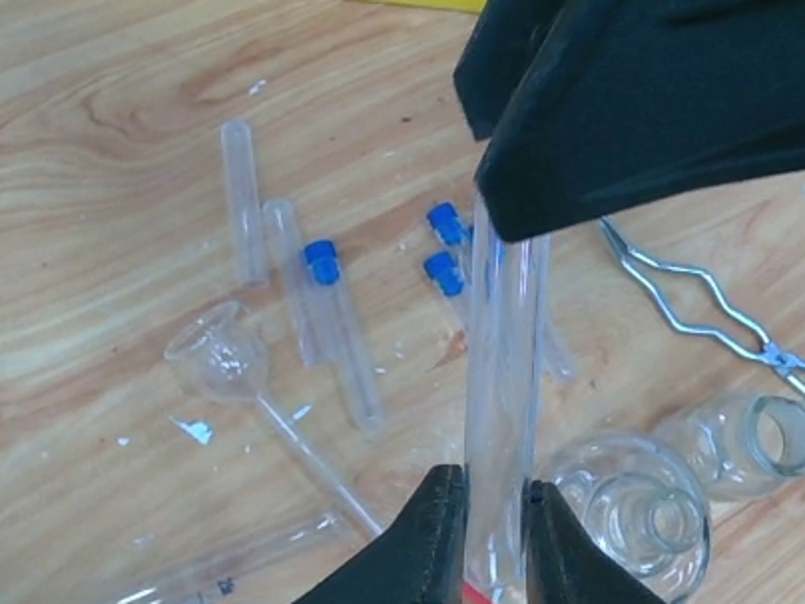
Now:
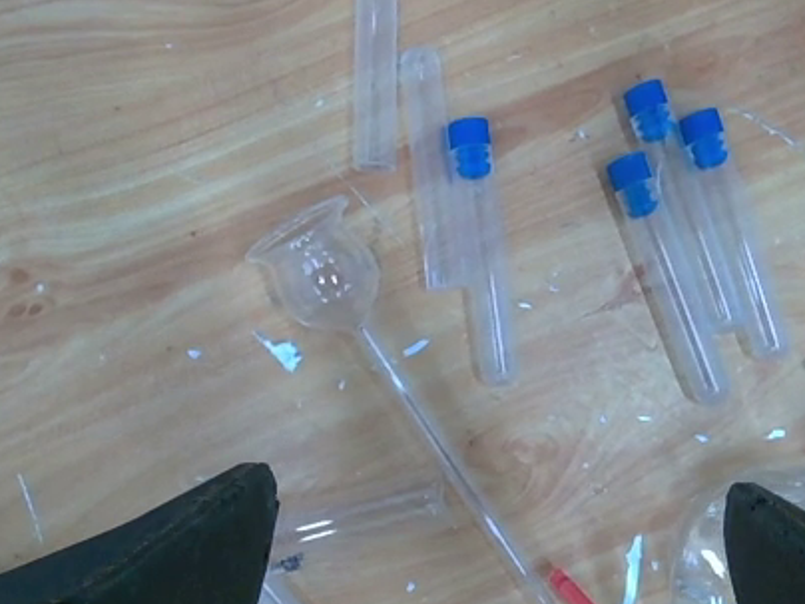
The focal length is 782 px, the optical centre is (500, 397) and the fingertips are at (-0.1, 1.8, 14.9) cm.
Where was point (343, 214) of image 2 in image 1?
[235, 318]
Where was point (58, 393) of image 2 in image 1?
[7, 490]
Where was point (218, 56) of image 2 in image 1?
[122, 221]
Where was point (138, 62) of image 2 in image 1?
[59, 231]
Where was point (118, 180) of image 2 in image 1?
[49, 317]
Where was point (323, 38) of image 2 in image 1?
[203, 200]
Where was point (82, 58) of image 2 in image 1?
[13, 232]
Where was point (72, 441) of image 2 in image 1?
[23, 527]
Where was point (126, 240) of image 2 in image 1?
[59, 361]
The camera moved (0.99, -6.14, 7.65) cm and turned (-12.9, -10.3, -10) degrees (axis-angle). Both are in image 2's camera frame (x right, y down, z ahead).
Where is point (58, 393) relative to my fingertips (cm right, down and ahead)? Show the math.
In image 1: (7, 490)
Lens distortion: small
Without the rotation = (7, 490) rotated by (12.9, 10.3, 10) degrees = (188, 244)
Disparity in y = 244 - 393 = -149 px
Pixels from centre = 244 - 397 = -153 px
Depth = (focal length * move down - pixels from centre * move ahead) / disparity = (782 * (-6.14) - (-153) * 7.65) / (-149) = (-4801.48 - (-1170.45)) / (-149) = -3631.03 / (-149) = 24.4 cm
Right of the camera ≈ -14.0 cm
Down from the camera ≈ -0.1 cm
From the fingertips = (right, down, depth) - fingertips = (-14.0, -0.1, 24.4) - (-0.1, 1.8, 14.9) = (-13.9, -1.9, 9.5) cm
Between the fingers? no
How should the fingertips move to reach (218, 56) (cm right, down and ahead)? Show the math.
In image 1: (122, 221)
Lens distortion: small
Without the rotation = (122, 221) rotated by (12.9, 10.3, 10) degrees = (310, -12)
Disparity in x = 310 - 218 = 92 px
Pixels from centre = 310 - 500 = -190 px
Depth = (focal length * move right - pixels from centre * move ahead) / disparity = (782 * 0.99 - (-190) * 7.65) / 92 = (774.18 - (-1453.5)) / 92 = 2227.68 / 92 = 24.2 cm
Right of the camera = (x - centre x) * depth / focal length = (218 - 500) * 24.2 / 782 = -8.7 cm
Down from the camera = (y - centre y) * depth / focal length = (56 - 397) * 24.2 / 782 = -10.6 cm
From the fingertips = (right, down, depth) - fingertips = (-8.7, -10.6, 24.2) - (-0.1, 1.8, 14.9) = (-8.6, -12.4, 9.3) cm
Between the fingers? no
